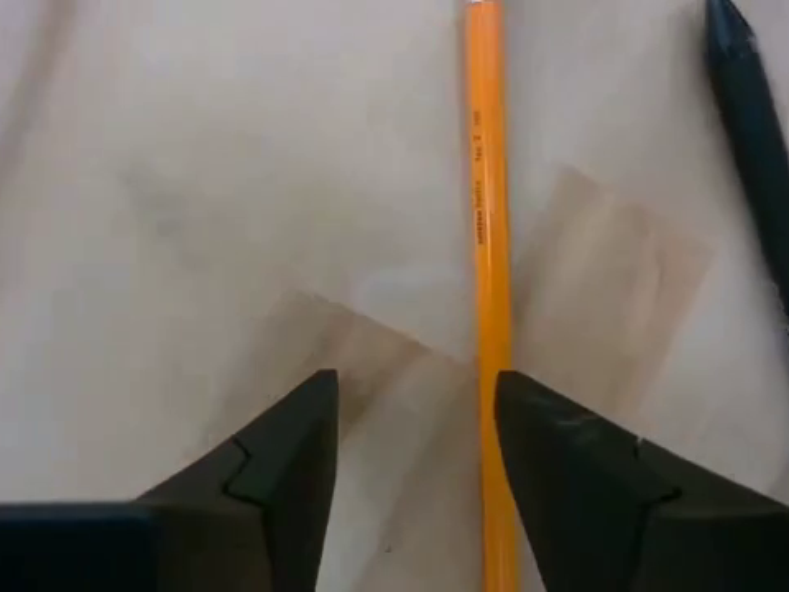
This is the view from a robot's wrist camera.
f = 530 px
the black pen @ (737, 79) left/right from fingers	Right by 3 in
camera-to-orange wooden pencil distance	4 in
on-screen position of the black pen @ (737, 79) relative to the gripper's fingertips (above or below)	Above
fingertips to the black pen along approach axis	1 in
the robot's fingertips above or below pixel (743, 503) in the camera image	Above
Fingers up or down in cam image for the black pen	Up
